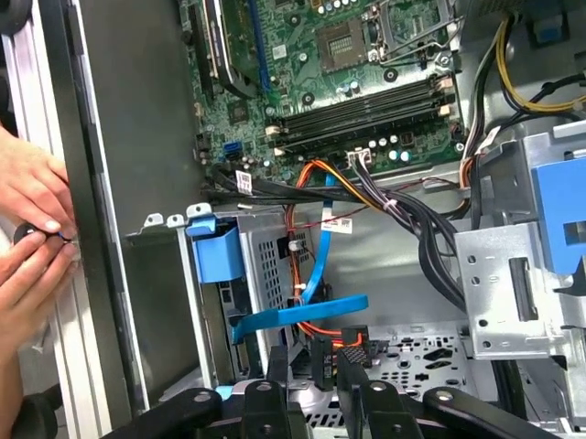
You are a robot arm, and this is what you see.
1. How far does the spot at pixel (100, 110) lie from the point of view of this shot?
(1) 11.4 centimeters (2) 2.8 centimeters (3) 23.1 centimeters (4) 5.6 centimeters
(3)
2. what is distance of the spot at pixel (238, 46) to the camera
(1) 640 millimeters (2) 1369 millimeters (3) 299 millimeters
(3)
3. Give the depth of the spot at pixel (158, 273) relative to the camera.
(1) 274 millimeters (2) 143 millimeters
(1)
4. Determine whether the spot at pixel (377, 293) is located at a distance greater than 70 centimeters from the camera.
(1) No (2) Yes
(1)
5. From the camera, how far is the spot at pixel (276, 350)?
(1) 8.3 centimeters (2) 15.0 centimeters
(2)
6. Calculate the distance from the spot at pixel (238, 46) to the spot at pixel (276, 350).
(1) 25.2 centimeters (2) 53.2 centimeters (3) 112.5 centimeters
(1)
